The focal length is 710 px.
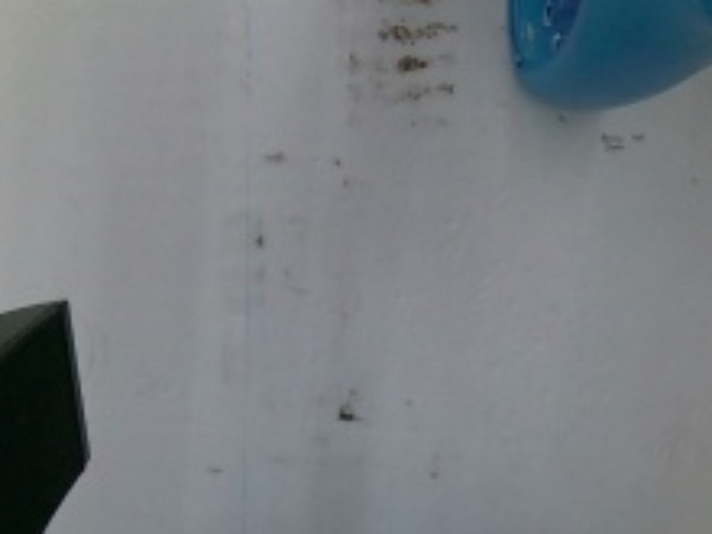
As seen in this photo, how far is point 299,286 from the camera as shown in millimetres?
272

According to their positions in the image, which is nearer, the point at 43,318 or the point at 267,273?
the point at 43,318

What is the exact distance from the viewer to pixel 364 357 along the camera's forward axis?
0.897 feet

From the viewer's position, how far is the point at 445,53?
0.866 feet

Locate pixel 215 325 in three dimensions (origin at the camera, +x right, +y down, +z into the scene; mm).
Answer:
(-55, 23, 273)

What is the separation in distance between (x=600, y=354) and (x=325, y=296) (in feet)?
0.359

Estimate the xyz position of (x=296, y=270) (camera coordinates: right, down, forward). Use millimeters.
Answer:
(-23, 2, 271)

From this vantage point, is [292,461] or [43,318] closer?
[43,318]

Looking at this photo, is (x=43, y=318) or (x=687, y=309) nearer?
(x=43, y=318)

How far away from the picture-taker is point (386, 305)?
0.892 feet

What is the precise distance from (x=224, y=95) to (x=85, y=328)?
10.5cm

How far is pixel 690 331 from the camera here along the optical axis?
0.271 m

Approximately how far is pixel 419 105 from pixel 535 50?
52 mm

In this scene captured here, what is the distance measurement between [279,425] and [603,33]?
0.594ft

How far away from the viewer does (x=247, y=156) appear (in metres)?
0.268

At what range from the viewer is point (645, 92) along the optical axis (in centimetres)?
19.8

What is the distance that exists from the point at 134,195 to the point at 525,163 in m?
0.149

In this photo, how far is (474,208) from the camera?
0.881 feet

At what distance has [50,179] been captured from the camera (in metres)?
0.270

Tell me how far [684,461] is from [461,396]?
0.094 m

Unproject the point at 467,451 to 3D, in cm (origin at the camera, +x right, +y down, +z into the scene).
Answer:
(4.4, 7.4, 27.6)
